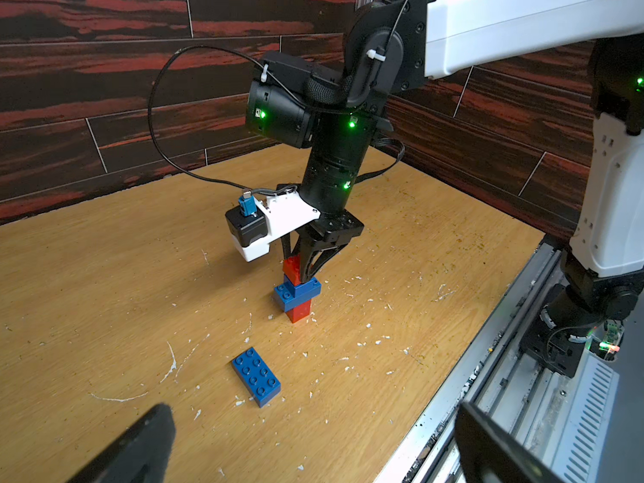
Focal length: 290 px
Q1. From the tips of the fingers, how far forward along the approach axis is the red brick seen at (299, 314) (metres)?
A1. 0.289 metres

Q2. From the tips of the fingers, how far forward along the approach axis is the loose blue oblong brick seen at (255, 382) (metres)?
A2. 0.185 metres

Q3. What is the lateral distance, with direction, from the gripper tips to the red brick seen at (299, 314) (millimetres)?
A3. 12 millimetres left

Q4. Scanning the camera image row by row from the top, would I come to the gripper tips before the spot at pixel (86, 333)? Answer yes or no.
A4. no

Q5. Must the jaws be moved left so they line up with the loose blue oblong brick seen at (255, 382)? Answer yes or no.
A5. yes

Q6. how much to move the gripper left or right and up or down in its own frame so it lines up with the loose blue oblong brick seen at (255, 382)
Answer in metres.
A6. 0.063 metres left / 0.204 metres down

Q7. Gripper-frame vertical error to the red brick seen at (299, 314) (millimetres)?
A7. 189 millimetres down

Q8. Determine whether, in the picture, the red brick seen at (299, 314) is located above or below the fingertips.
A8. above

